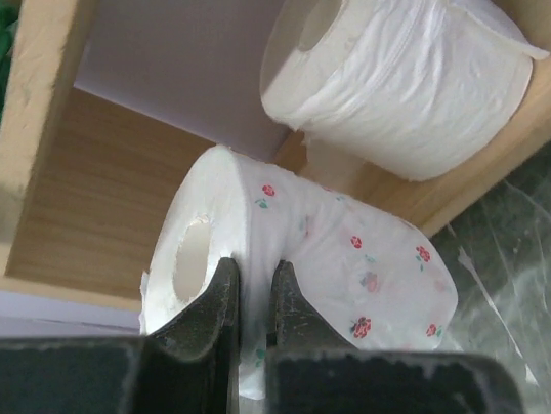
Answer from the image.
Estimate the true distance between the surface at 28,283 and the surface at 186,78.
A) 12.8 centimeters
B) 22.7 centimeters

B

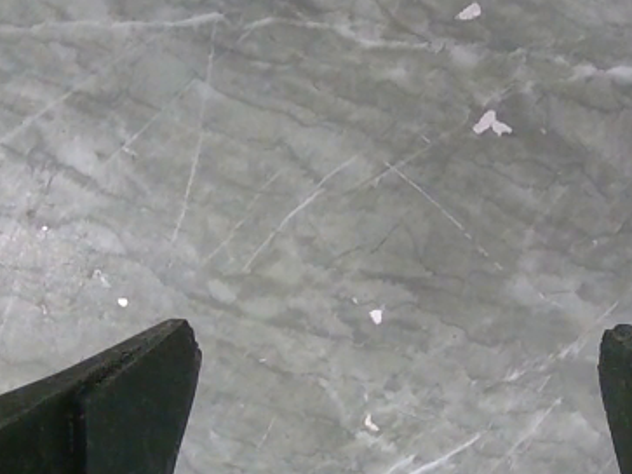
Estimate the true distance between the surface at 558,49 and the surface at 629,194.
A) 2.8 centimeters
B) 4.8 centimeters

B

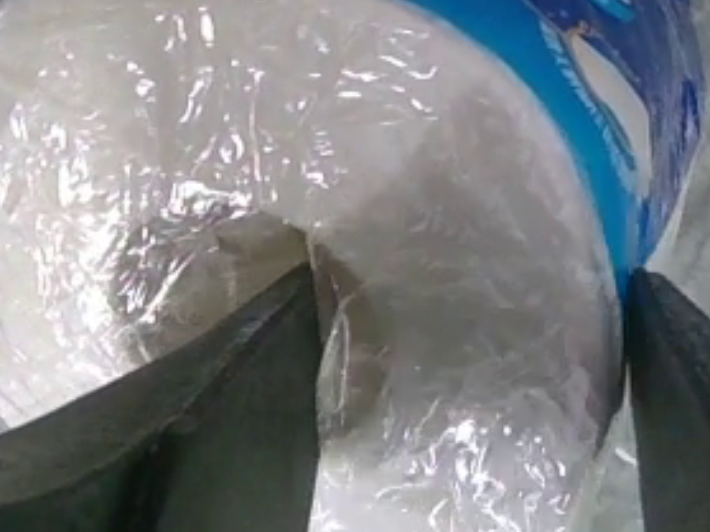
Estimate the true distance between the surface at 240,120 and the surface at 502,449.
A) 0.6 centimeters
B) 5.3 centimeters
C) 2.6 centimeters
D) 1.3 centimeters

B

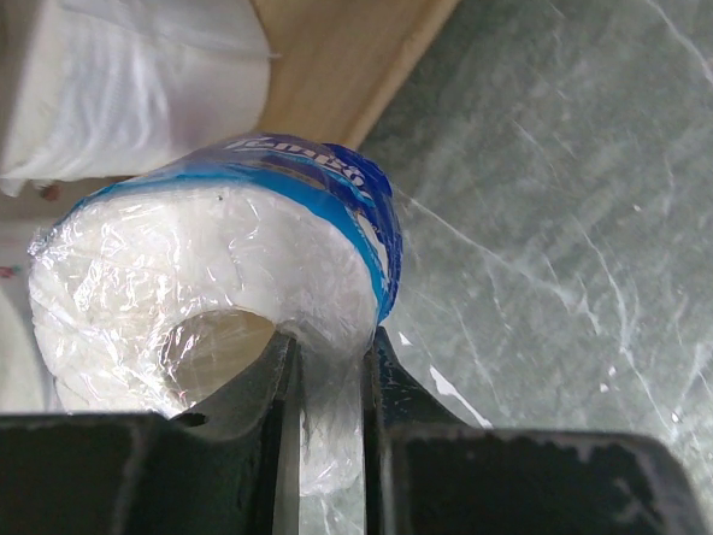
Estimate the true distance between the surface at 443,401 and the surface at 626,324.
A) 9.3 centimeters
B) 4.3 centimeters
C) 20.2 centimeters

C

